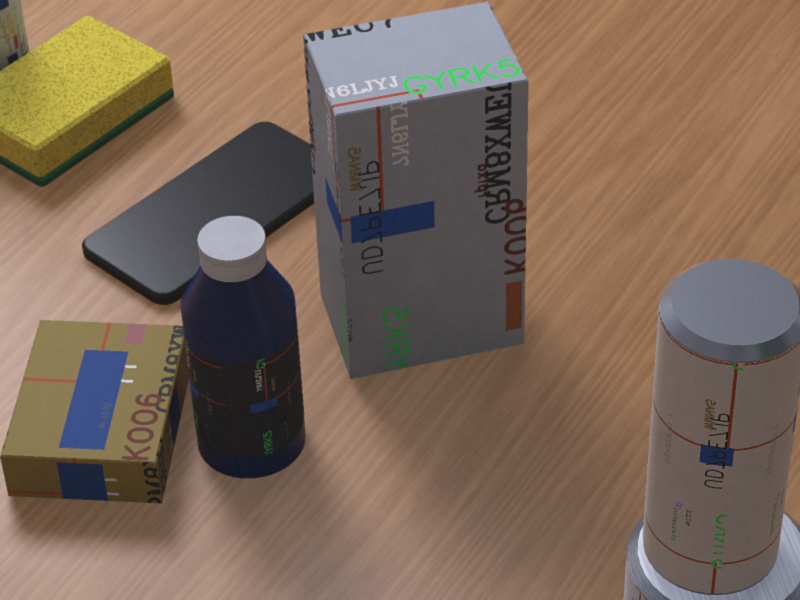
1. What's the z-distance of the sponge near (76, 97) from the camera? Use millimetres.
Looks like 1253mm.
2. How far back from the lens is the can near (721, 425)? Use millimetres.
I'd say 811mm.
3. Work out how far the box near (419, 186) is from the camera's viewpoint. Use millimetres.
Estimated at 1054mm.
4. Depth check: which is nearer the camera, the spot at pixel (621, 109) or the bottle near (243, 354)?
The bottle near (243, 354) is the nearer one.
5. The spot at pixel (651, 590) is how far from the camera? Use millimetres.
Looks like 884mm.
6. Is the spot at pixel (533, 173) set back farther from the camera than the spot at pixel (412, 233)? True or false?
true
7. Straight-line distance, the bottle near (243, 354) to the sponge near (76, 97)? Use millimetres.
They're about 287mm apart.
